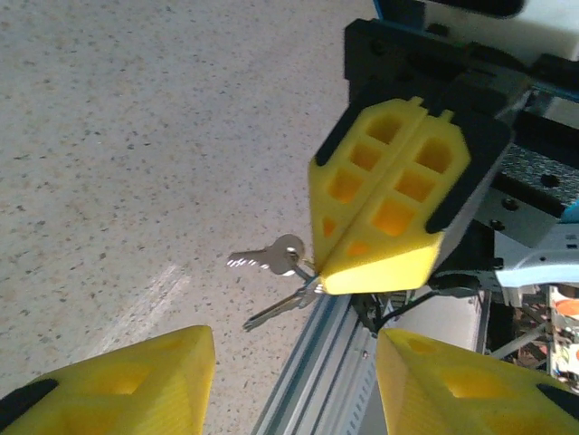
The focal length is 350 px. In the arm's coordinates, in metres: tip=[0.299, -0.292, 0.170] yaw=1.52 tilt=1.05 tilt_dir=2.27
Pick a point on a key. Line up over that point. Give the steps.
Key: pixel (280, 257)
Going straight down, the gripper lands at: (69, 306)
Offset right in the picture ≈ 0.025 m
Offset up in the picture ≈ 0.024 m
Picture right, in the arm's axes = (cos(yaw), sin(yaw)) = (cos(1.52), sin(1.52)) = (0.051, 0.999)
Picture up, in the arm's axes = (-sin(yaw), cos(yaw)) = (-0.999, 0.051)
Move = offset right * picture right + offset up * picture up = 0.025 * (0.051, 0.999) + 0.024 * (-0.999, 0.051) = (-0.023, 0.026) m
Goal = tip + move = (0.299, -0.292) + (-0.023, 0.026) = (0.276, -0.266) m
Length of the move = sqrt((-0.023)^2 + 0.026^2) = 0.035 m
Lined up to begin with (within 0.02 m)? 0.035 >= 0.02, so no
